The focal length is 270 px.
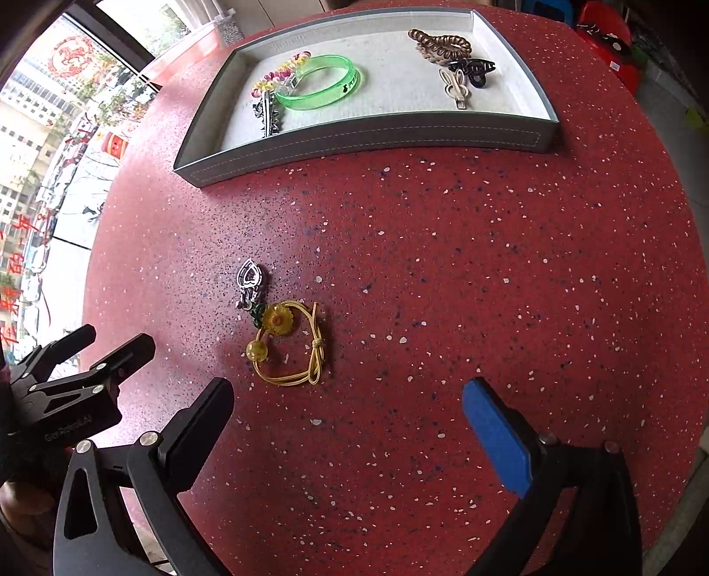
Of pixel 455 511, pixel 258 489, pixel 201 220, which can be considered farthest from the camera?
pixel 201 220

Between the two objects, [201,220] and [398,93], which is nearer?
[398,93]

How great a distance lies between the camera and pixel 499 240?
13.6 centimetres

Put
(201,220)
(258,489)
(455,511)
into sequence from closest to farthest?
(455,511) → (258,489) → (201,220)

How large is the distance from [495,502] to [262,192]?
0.259 metres

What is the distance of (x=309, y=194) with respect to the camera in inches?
6.70

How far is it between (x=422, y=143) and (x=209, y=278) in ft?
0.572

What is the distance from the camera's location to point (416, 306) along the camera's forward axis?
0.143 m

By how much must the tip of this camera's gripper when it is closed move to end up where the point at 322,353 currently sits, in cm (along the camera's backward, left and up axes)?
(-1.8, 1.5, 0.8)

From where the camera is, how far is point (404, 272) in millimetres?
147

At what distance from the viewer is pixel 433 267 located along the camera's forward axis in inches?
5.65

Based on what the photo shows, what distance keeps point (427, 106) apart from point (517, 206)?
99 millimetres

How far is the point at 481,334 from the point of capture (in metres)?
0.132

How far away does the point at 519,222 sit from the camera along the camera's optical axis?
0.134 metres

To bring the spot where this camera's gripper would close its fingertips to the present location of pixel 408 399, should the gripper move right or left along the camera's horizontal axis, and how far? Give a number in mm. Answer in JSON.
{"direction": "right", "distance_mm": 31}

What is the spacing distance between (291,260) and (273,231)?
2.7 cm

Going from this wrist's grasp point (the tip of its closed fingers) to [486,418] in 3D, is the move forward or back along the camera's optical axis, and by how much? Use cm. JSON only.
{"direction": "back", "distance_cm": 4.3}

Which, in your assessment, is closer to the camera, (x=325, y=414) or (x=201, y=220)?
(x=325, y=414)

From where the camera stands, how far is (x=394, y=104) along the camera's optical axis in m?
0.163

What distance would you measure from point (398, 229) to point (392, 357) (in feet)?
0.236

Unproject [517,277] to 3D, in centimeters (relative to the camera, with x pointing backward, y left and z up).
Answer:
(-13.1, -9.5, 1.4)

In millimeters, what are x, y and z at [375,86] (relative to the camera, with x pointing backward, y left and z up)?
(-170, -23, 175)

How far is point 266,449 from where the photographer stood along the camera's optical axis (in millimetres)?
151

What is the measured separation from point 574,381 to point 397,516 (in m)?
0.132

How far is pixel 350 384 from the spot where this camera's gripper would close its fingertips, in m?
0.018

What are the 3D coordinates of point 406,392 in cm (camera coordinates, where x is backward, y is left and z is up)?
(-13.7, -3.1, -4.8)

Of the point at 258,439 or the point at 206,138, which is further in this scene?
the point at 206,138
